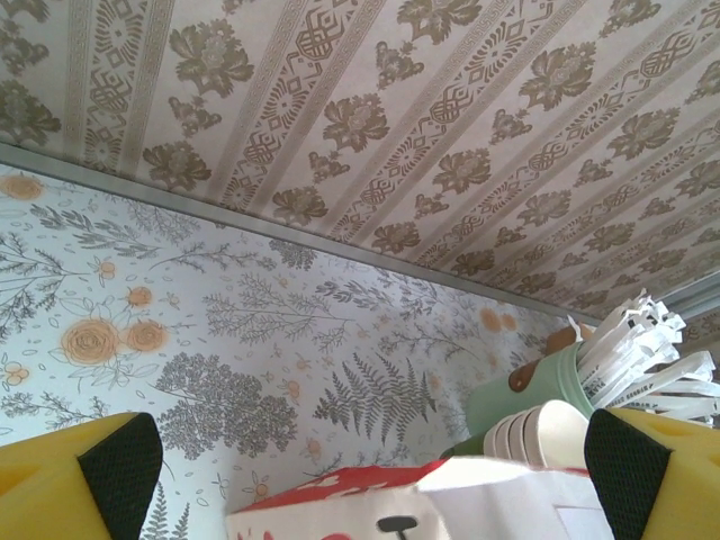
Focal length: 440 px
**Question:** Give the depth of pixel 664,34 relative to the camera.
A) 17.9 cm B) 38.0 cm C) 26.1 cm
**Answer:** B

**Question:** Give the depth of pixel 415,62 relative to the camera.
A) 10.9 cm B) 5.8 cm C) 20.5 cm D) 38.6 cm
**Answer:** D

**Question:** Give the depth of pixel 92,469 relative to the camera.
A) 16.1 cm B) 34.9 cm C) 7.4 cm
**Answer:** C

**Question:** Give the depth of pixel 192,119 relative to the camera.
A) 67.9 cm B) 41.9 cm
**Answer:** B

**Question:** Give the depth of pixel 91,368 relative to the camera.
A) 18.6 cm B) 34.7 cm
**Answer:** B

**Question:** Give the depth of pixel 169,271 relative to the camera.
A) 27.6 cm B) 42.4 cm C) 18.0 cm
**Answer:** B

